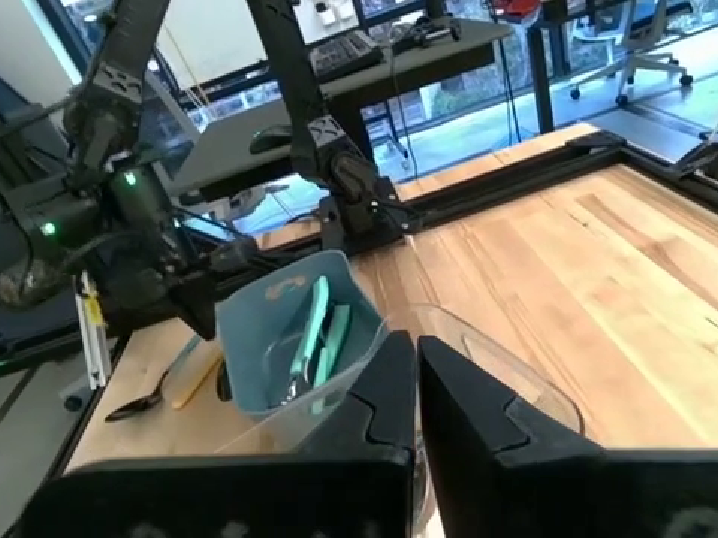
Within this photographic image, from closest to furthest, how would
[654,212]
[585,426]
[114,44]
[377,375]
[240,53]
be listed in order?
1. [377,375]
2. [585,426]
3. [114,44]
4. [654,212]
5. [240,53]

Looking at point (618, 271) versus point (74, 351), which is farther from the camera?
point (74, 351)

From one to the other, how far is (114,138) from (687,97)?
10.884 feet

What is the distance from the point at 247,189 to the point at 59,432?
1582 millimetres

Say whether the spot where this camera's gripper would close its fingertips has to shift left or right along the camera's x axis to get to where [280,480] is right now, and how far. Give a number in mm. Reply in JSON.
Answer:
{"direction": "left", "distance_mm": 21}

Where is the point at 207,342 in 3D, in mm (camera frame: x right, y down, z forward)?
(-188, 92, 610)

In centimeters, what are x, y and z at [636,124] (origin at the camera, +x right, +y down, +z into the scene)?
(160.1, -83.3, 270.9)

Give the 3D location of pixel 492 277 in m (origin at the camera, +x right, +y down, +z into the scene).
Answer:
(0.148, 0.009, 0.530)

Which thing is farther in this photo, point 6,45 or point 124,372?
point 6,45

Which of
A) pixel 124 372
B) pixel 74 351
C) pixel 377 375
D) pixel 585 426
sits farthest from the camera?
pixel 74 351

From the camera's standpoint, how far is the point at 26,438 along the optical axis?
2041mm

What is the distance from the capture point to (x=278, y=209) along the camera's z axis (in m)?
2.748

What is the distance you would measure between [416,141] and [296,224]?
2.800m

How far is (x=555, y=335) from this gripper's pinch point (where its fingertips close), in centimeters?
36.4

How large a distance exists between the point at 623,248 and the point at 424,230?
0.840 ft

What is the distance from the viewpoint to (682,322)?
1.293 ft

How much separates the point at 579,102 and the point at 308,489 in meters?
3.769

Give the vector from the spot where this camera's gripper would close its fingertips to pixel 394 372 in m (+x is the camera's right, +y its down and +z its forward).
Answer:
(-0.009, -0.001, -0.027)

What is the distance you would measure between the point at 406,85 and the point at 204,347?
66.2 cm

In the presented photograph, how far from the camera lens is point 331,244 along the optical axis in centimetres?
68.7

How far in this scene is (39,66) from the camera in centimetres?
296.7

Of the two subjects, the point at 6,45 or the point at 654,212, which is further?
the point at 6,45

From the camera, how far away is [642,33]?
2.887m

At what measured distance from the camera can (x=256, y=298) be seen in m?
0.524

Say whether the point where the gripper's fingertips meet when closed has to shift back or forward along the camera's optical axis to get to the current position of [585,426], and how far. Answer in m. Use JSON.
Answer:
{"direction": "forward", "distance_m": 0.238}

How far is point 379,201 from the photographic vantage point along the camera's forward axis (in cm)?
67.5

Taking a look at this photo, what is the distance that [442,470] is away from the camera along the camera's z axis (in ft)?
0.265
